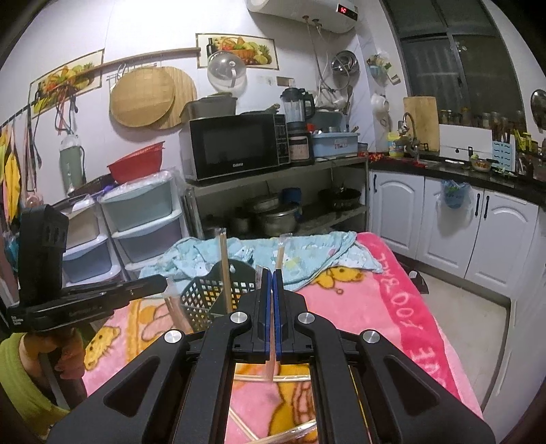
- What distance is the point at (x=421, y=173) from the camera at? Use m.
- 1.001 m
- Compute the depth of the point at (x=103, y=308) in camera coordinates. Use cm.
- 11.5 cm
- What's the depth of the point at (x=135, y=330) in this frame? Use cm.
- 38.2 cm
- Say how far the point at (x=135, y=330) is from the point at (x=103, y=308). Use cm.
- 38.3 cm
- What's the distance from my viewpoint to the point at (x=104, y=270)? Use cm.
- 72.0 cm
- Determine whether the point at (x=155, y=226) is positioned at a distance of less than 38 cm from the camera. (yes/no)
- No
